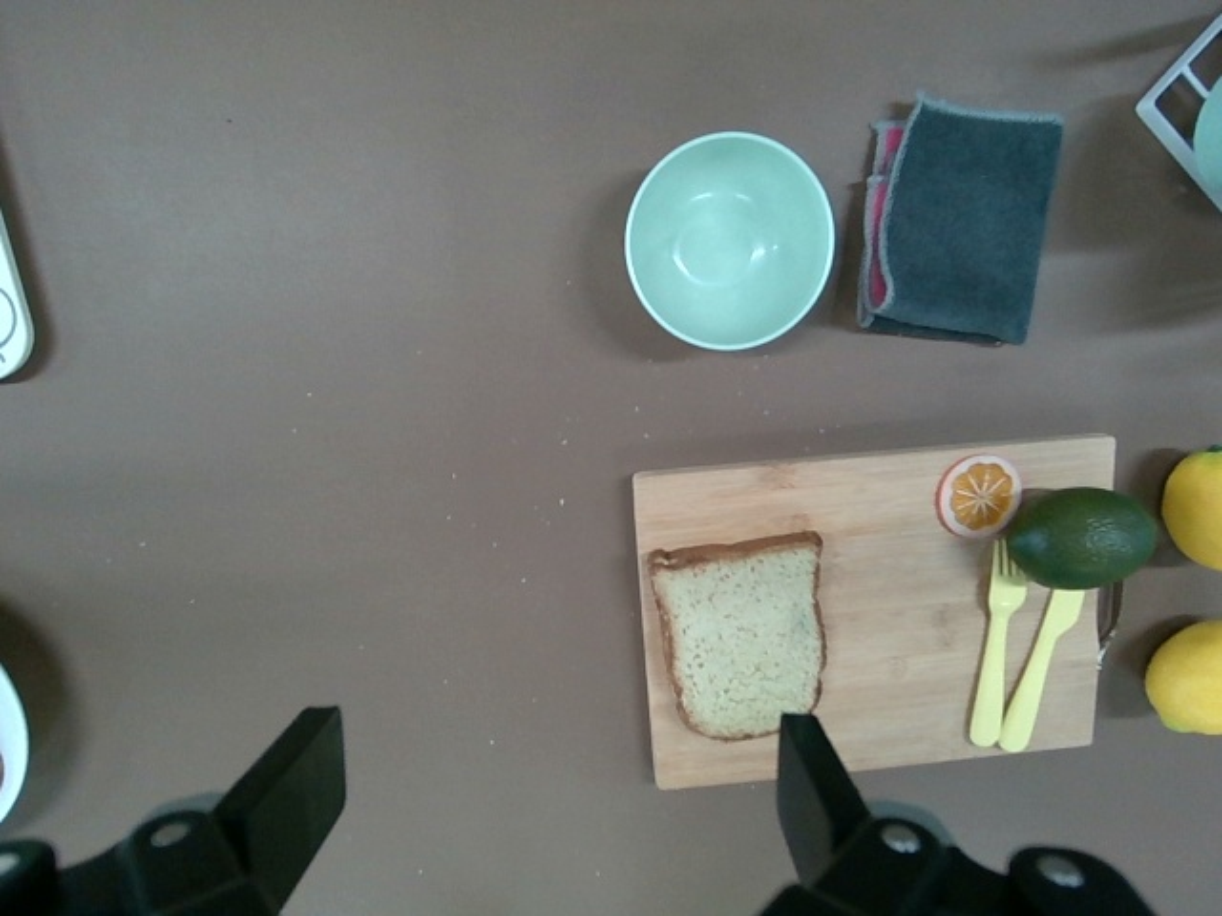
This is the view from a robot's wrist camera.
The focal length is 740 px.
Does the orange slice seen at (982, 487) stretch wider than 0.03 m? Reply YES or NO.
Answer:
YES
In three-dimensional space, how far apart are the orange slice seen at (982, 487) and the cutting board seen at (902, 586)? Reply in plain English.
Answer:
Approximately 0.086 m.
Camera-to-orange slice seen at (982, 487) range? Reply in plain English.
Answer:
About 0.493 m.
